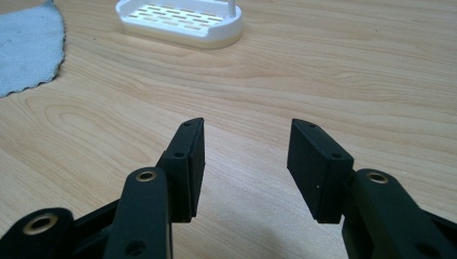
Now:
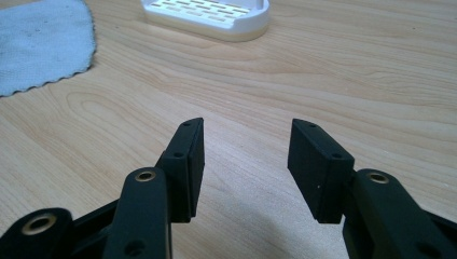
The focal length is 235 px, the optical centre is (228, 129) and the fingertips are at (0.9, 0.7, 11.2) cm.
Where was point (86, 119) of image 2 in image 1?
[65, 130]
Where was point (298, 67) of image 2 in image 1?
[270, 71]
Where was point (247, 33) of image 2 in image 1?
[222, 41]
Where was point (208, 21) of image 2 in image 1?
[184, 30]
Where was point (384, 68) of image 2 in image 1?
[350, 68]
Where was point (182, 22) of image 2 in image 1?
[159, 31]
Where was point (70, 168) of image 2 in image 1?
[50, 180]
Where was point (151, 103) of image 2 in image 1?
[130, 111]
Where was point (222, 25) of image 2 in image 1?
[198, 33]
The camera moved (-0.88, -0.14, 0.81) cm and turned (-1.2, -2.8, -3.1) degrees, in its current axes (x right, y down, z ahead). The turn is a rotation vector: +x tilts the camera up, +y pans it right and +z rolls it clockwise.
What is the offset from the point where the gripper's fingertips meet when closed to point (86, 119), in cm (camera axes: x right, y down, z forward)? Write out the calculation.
In image 1: (65, 130)
Lens distortion: small
Without the rotation = (65, 130) rotated by (1.2, 2.8, 3.1) degrees = (82, 117)
Shift in x = 82 - 86 = -4 px, too small to triangulate
Estimated depth ~ 18.7 cm
Right of the camera = (x - centre x) * depth / focal length = (86 - 228) * 18.7 / 235 = -11.3 cm
Down from the camera = (y - centre y) * depth / focal length = (119 - 129) * 18.7 / 235 = -0.8 cm
Offset = (right, down, depth) - fingertips = (-11.3, -0.8, 18.7) - (0.9, 0.7, 11.2) = (-12.2, -1.5, 7.5) cm
Would closing now pinch that exact spot? no
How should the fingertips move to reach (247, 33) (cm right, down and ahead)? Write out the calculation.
In image 1: (222, 41)
Lens distortion: small
Without the rotation = (222, 41) rotated by (1.2, 2.8, 3.1) degrees = (238, 35)
Shift in x = 238 - 247 = -9 px, too small to triangulate
Estimated depth ~ 24.0 cm
Right of the camera = (x - centre x) * depth / focal length = (247 - 228) * 24.0 / 235 = 1.9 cm
Down from the camera = (y - centre y) * depth / focal length = (33 - 129) * 24.0 / 235 = -9.8 cm
Offset = (right, down, depth) - fingertips = (1.9, -9.8, 24.0) - (0.9, 0.7, 11.2) = (1.0, -10.5, 12.8) cm
Would closing now pinch that exact spot? no
